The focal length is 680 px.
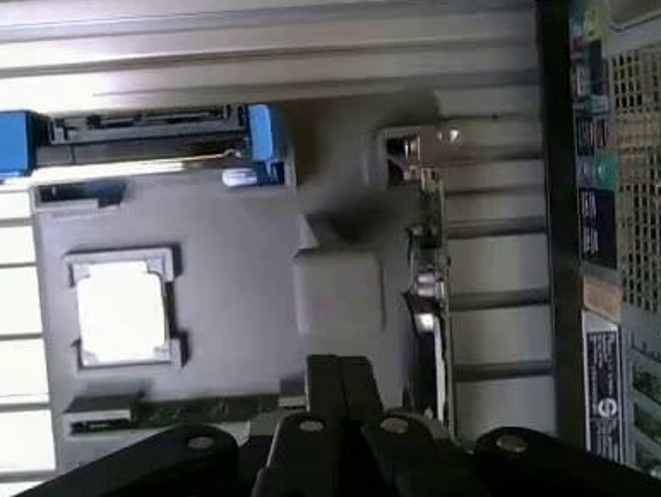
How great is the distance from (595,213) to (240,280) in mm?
179

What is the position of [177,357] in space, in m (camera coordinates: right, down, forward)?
(-0.079, 0.055, 0.345)

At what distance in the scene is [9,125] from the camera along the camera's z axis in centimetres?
18.8

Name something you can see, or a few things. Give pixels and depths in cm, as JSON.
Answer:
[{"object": "grey holder", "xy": [252, 292], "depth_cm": 35.5}, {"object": "cpu", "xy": [122, 312], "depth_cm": 33.7}]

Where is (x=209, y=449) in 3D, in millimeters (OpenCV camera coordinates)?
(-18, 31, 104)

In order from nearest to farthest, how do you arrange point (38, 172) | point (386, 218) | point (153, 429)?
point (38, 172) → point (153, 429) → point (386, 218)

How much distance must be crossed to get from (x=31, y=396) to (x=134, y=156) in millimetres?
221

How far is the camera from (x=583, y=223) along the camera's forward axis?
347 mm

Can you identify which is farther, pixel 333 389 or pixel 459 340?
pixel 459 340

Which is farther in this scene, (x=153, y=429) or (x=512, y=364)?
(x=512, y=364)

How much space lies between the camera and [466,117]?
359 millimetres

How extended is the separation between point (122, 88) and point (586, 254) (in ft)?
0.83

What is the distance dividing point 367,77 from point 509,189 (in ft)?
0.32

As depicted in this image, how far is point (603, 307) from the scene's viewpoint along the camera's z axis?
1.096ft

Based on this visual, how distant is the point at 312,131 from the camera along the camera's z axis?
0.35 meters

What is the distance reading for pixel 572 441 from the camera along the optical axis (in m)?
0.37

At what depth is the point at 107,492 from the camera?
91mm

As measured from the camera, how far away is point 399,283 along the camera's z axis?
357mm
